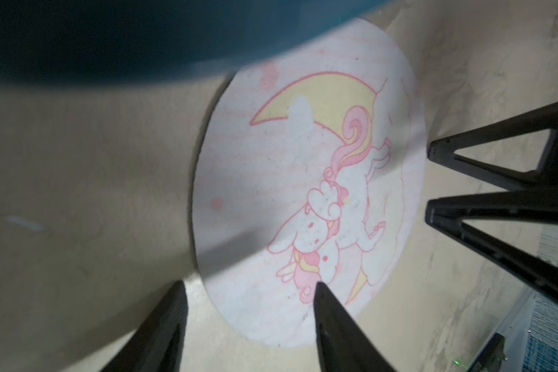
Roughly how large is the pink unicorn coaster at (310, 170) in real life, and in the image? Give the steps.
True size ≈ 16.2 cm
Opposite edges: (285, 346), (329, 34)
Size in pixels = √((329 − 285)² + (346 − 34)²) = 315 px
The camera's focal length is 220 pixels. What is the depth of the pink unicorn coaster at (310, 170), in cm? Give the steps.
Distance from the camera = focal length × true size ÷ size in pixels = 220 × 16.2 ÷ 315 = 11.3 cm
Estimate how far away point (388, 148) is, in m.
0.14
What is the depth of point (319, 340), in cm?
8.9
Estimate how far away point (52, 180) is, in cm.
6.9
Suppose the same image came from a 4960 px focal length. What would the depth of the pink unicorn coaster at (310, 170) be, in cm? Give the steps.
Distance from the camera = focal length × true size ÷ size in pixels = 4960 × 16.2 ÷ 315 = 255.1 cm
